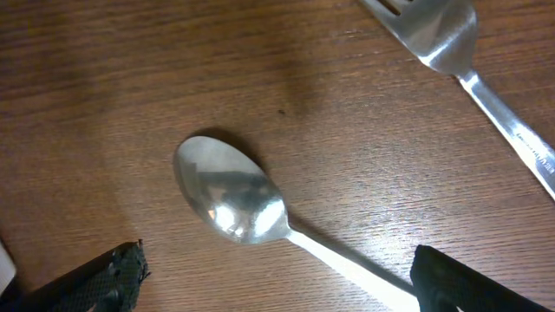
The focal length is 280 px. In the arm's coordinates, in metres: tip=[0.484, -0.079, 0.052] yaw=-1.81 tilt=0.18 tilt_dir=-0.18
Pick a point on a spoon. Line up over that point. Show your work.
Spoon: pixel (231, 195)
Where the gripper would land: (276, 198)
Gap right in the picture ≈ -0.023 m
Gap up in the picture ≈ 0.002 m
Picture right, in the arm's axes = (cos(yaw), sin(yaw)) = (cos(-1.81), sin(-1.81)) = (-0.237, -0.972)
Picture up, in the arm's axes = (-sin(yaw), cos(yaw)) = (0.972, -0.237)
Move = gap right * picture right + gap up * picture up = -0.023 * (-0.237, -0.972) + 0.002 * (0.972, -0.237) = (0.007, 0.022) m
New position = tip + move = (0.484, -0.079) + (0.007, 0.022) = (0.491, -0.057) m
Length of the move = sqrt(0.007^2 + 0.022^2) = 0.023 m
Lined up before the move (within 0.02 m)? 0.023 >= 0.02, so no
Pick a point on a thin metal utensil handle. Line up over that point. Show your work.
Thin metal utensil handle: pixel (536, 154)
Where the gripper would land: (276, 198)
Gap right in the picture ≈ 0.133 m
Gap up in the picture ≈ 0.023 m
Picture right, in the arm's axes = (cos(yaw), sin(yaw)) = (cos(-1.81), sin(-1.81)) = (-0.237, -0.972)
Picture up, in the arm's axes = (-sin(yaw), cos(yaw)) = (0.972, -0.237)
Move = gap right * picture right + gap up * picture up = 0.133 * (-0.237, -0.972) + 0.023 * (0.972, -0.237) = (-0.009, -0.135) m
New position = tip + move = (0.484, -0.079) + (-0.009, -0.135) = (0.475, -0.214) m
Length of the move = sqrt((-0.009)^2 + (-0.135)^2) = 0.135 m
Lined up before the move (within 0.02 m)? 0.135 >= 0.02, so no
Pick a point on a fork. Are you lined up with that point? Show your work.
Fork: pixel (432, 25)
Where the gripper would land: (276, 198)
Gap right in the picture ≈ 0.068 m
Gap up in the picture ≈ 0.083 m
Picture right, in the arm's axes = (cos(yaw), sin(yaw)) = (cos(-1.81), sin(-1.81)) = (-0.237, -0.972)
Picture up, in the arm's axes = (-sin(yaw), cos(yaw)) = (0.972, -0.237)
Move = gap right * picture right + gap up * picture up = 0.068 * (-0.237, -0.972) + 0.083 * (0.972, -0.237) = (0.065, -0.086) m
New position = tip + move = (0.484, -0.079) + (0.065, -0.086) = (0.549, -0.165) m
Length of the move = sqrt(0.065^2 + (-0.086)^2) = 0.108 m
Lined up (within 0.02 m)? 0.108 >= 0.02, so no
